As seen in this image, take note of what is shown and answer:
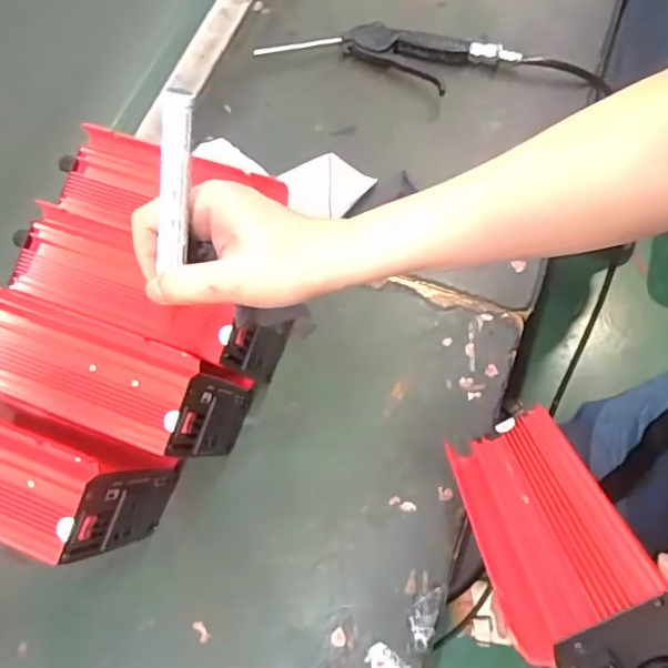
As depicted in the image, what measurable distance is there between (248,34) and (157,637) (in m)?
0.597

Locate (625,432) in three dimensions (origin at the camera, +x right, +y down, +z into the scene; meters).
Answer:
(0.251, 0.084, 0.548)

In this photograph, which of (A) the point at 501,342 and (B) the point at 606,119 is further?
(A) the point at 501,342

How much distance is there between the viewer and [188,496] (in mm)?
522

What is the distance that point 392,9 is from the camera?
0.705 meters

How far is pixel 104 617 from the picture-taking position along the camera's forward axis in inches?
19.05

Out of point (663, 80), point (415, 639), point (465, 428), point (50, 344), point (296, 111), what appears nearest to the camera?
point (663, 80)

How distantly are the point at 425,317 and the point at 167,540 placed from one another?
0.945 feet

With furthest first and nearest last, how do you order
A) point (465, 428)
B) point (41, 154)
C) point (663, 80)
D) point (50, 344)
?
point (41, 154) → point (465, 428) → point (50, 344) → point (663, 80)

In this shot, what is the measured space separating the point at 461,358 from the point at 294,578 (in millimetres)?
229

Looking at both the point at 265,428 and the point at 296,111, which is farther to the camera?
the point at 296,111

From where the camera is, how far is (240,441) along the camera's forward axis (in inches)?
21.25

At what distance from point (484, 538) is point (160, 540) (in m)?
0.279

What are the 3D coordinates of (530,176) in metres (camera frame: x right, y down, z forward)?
(0.111, -0.088, 0.359)

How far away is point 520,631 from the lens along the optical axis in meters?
0.283

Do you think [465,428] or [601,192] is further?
[465,428]

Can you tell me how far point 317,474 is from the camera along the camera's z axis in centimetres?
53.0

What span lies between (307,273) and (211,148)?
0.344 metres

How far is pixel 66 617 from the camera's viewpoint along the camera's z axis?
484 millimetres

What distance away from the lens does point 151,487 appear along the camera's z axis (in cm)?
47.0

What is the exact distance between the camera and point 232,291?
329mm

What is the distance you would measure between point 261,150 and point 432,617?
45.4 cm

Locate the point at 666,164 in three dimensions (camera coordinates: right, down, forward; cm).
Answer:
(17.0, -8.7, 32.7)
